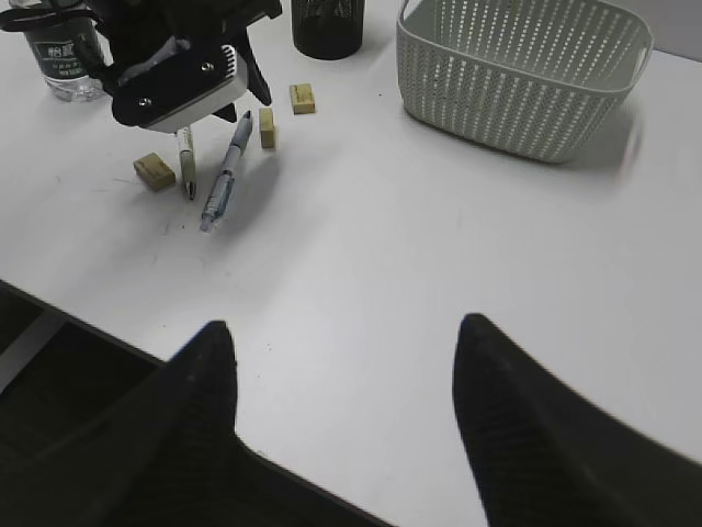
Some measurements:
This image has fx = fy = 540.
distance from camera to the basket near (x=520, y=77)? approx. 42.3 cm
Tell me the sideways distance I'd have to cover to line up with the basket. right: 14.1 cm
How far is the yellow eraser near (x=155, y=172) in front of your fingers, counting only the gripper's forward direction? approx. 33.9 cm
Is the pen near (x=221, y=194) positioned to the left or right of the gripper in this frame? left
what's the side-to-side gap from the fingers to the yellow eraser near (x=155, y=172) left: 15.4 cm
In the left-right direction, how far is the small olive-tan eraser near (x=267, y=125) from the fingers? left: 6.5 cm
